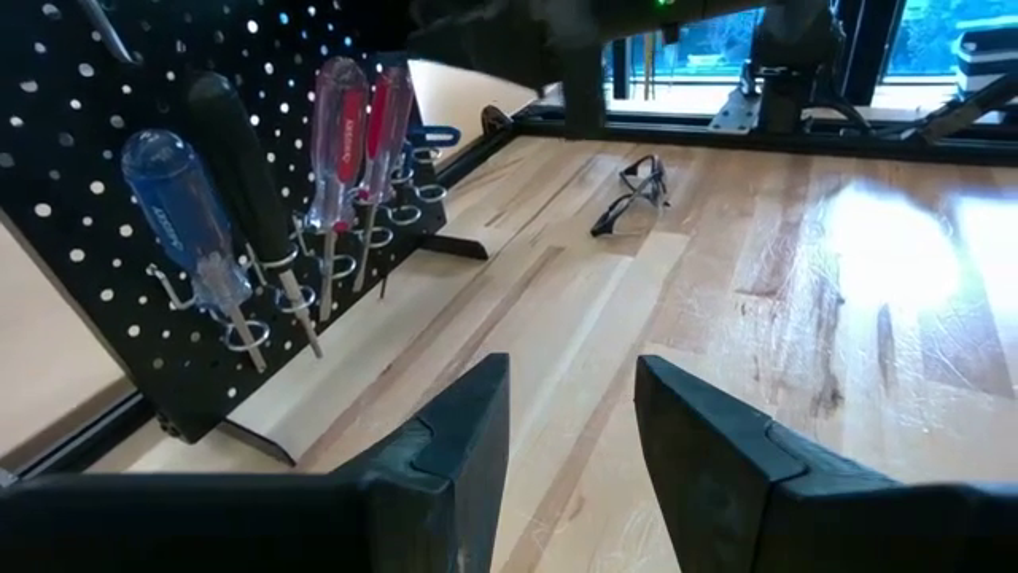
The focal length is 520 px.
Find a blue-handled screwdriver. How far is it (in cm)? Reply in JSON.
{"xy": [161, 164], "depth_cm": 21.0}
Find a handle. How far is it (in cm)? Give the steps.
Pixel: (228, 144)
Opposite edges: (198, 75), (276, 261)
Apparent size = √((276 − 198)² + (261 − 75)²) = 202 px
Real size ≈ 10.7 cm
Depth = focal length × real size ÷ apparent size = 520 × 10.7 ÷ 202 = 27.5 cm
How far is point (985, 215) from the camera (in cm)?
47.1
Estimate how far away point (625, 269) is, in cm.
47.3
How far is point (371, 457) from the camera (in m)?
0.065
